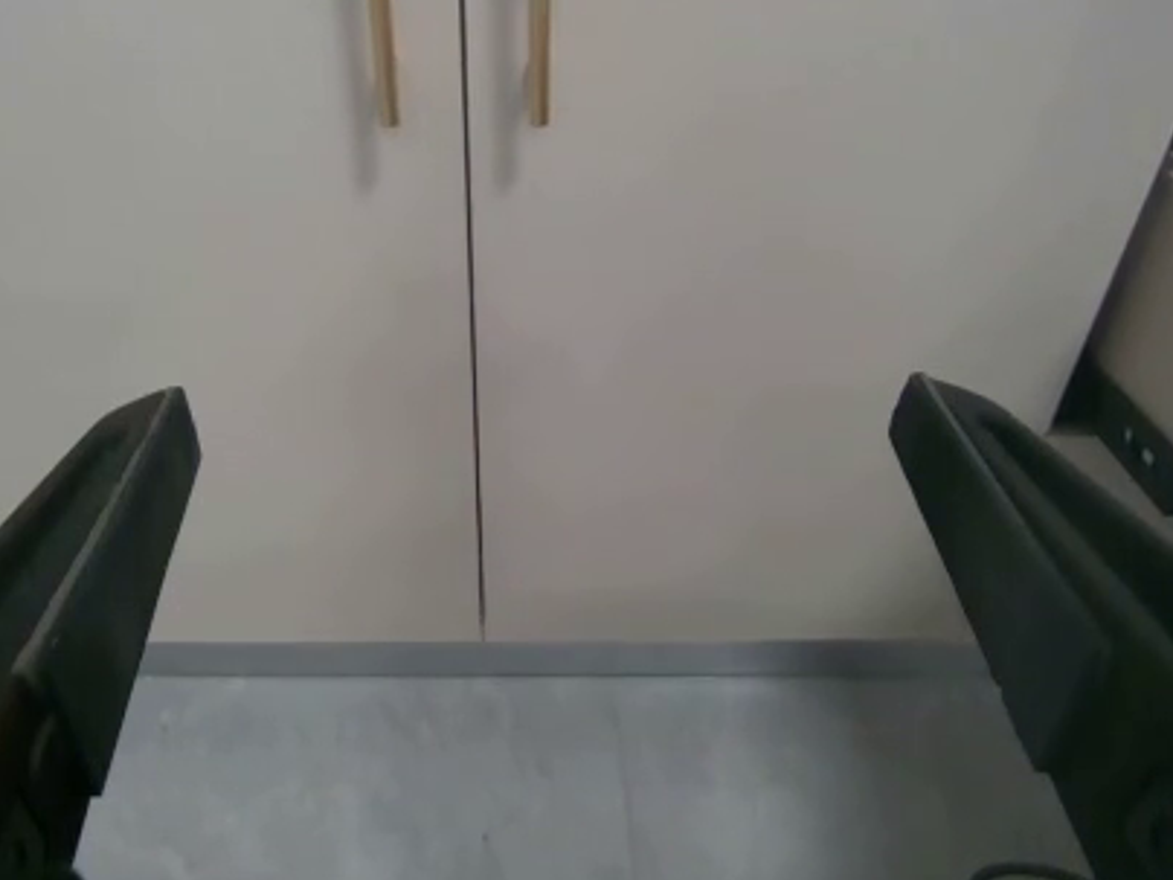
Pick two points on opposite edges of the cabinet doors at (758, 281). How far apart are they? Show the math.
Real size ~ 39.2 cm
Opposite edges: (477, 281), (1107, 281)
Size in the image = 1107 - 477 = 630 px
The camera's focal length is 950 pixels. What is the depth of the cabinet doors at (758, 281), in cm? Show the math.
Depth = focal length * real size / size in the image = 950 * 39.2 / 630 = 59.1 cm
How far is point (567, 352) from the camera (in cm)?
62.6
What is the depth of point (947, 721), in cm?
84.6
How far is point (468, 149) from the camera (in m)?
0.543
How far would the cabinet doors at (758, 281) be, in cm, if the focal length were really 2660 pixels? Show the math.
Depth = focal length * real size / size in the image = 2660 * 39.2 / 630 = 165.5 cm
